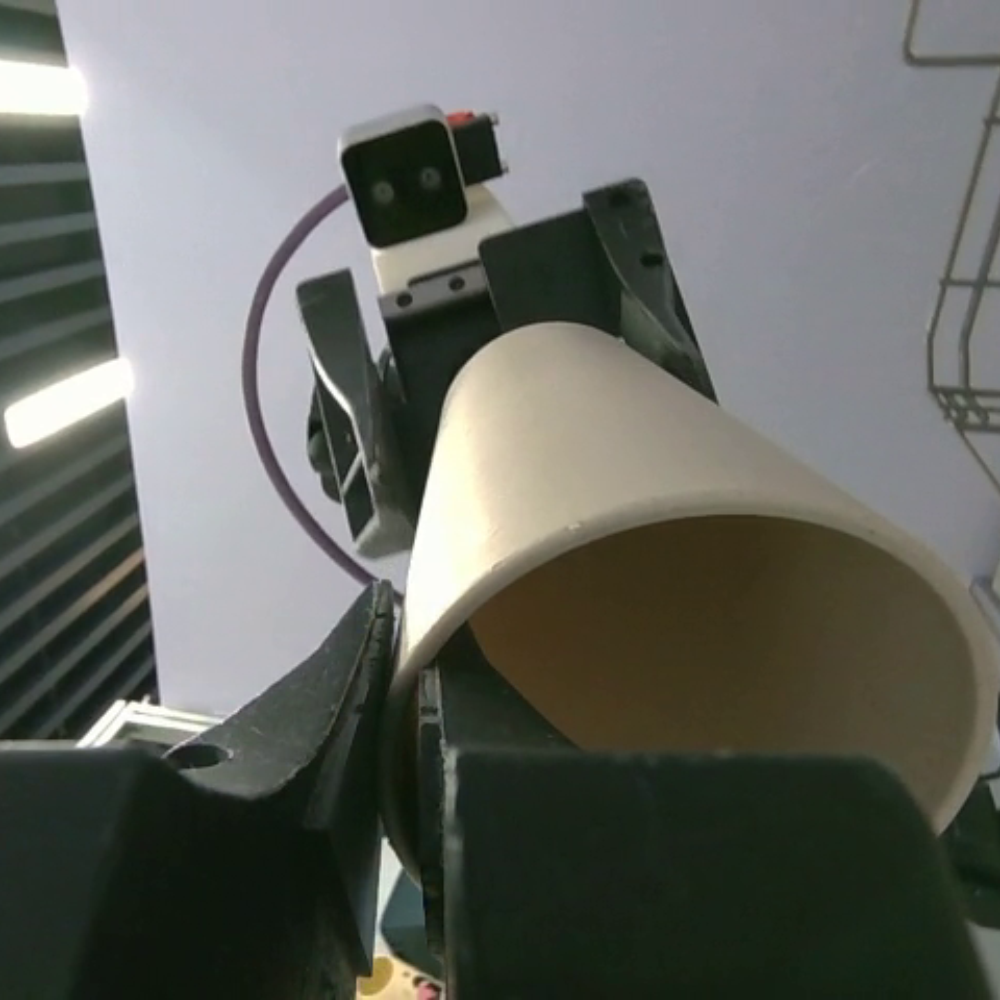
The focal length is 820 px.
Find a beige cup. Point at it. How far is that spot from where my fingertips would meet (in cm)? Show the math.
Where the fingertips would meet: at (409, 597), depth ≈ 14.9 cm
Beige cup: at (665, 582), depth ≈ 18.7 cm
Forward = object depth - fingertip depth = 18.7 - 14.9 = 3.8 cm
Right of the fingertips ≈ 5.7 cm
Down from the fingertips ≈ 0.1 cm
Straight-line distance = √(forward² + right² + down²) = √(3.8² + 5.7² + 0.1²) = 6.9 cm
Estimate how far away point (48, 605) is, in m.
2.71
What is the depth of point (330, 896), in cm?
6.7
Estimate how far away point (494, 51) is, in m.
0.67
